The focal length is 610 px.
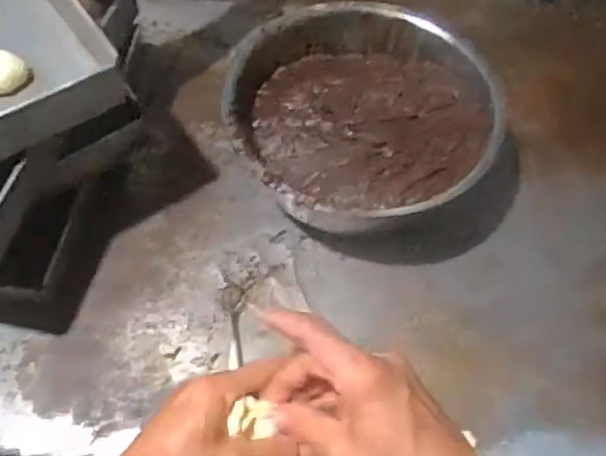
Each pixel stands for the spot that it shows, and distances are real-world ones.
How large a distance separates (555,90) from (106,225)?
72.4 cm

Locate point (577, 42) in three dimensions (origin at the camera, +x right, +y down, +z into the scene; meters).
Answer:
(0.447, -0.302, 0.974)

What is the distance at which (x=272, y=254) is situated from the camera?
2.605 ft

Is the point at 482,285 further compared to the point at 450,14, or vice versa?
the point at 450,14

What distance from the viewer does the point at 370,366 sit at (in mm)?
354

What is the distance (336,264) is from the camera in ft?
2.58

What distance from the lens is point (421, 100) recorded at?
81.5 centimetres

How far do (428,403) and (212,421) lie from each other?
0.13m

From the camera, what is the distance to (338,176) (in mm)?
762

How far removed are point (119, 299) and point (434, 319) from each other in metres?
0.40

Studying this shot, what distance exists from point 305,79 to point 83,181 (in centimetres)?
32.2

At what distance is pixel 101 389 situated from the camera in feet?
2.30

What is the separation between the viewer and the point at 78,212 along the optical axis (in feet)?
2.42

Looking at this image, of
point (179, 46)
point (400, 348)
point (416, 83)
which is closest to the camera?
point (400, 348)

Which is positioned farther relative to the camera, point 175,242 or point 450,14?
point 450,14

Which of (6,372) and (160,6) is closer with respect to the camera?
(6,372)

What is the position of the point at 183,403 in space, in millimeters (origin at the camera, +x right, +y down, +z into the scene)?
(-73, 108, 375)

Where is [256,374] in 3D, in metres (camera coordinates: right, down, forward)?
(-0.031, 0.097, 0.404)

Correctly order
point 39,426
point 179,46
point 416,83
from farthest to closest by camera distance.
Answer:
point 179,46, point 416,83, point 39,426

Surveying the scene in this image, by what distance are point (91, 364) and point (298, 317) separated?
1.412 ft

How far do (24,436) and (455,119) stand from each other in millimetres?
639

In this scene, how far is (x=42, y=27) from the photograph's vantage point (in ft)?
2.78

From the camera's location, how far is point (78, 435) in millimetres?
670
